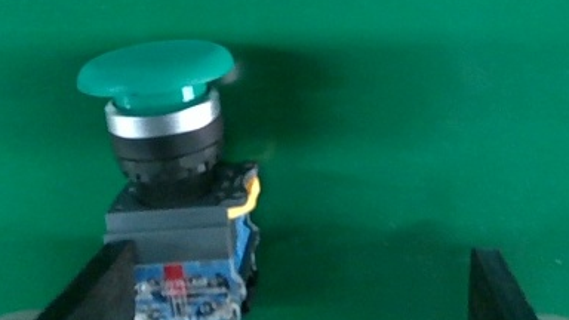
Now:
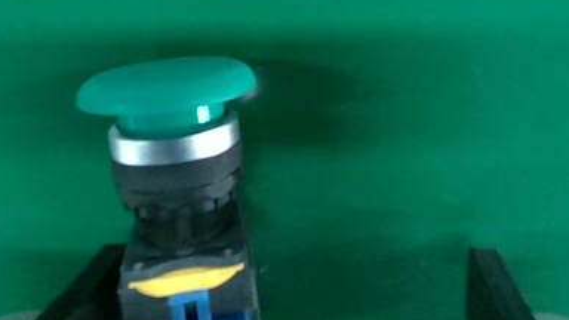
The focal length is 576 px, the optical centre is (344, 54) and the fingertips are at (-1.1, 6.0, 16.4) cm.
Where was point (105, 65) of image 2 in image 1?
[104, 50]
